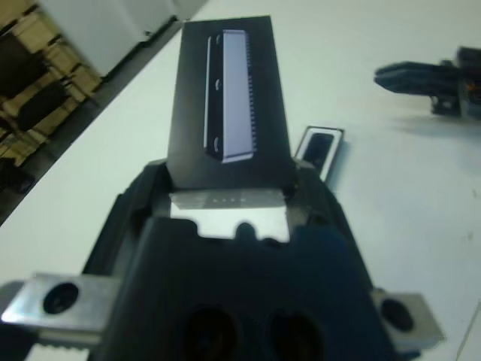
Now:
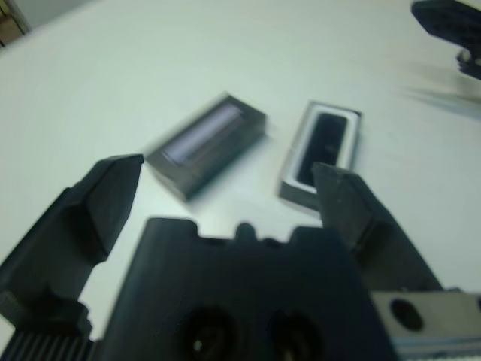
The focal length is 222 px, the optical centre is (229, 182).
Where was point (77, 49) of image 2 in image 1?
[150, 105]
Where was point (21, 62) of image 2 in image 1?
[116, 120]
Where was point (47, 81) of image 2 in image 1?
[138, 134]
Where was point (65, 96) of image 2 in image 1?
[151, 144]
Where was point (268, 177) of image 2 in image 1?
hidden
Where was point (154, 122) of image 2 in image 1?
hidden
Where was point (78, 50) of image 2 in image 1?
[151, 106]
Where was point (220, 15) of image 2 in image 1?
hidden
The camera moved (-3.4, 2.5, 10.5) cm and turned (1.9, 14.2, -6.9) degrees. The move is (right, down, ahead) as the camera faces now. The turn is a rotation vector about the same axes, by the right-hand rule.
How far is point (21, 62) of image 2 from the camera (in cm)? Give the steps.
In image 1: (116, 120)
Lens distortion: too large to triangulate
Depth by eye ≈ 33.5 cm
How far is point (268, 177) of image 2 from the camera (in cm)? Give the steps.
In image 1: hidden, so can't triangulate
Depth by eye ≈ 20.0 cm
